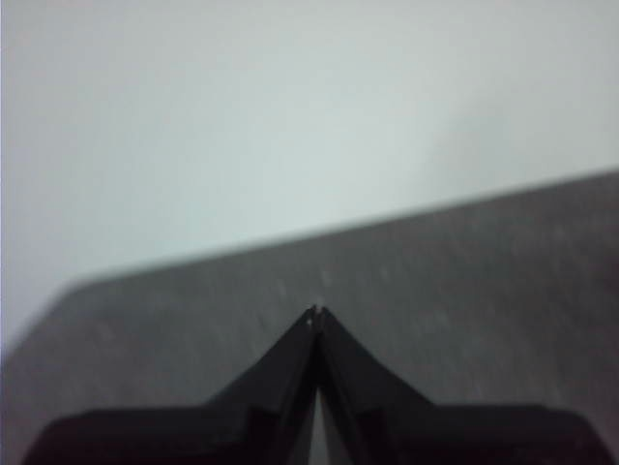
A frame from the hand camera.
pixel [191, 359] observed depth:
50.2 centimeters
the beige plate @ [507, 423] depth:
Beige plate not visible
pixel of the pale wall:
[289, 116]
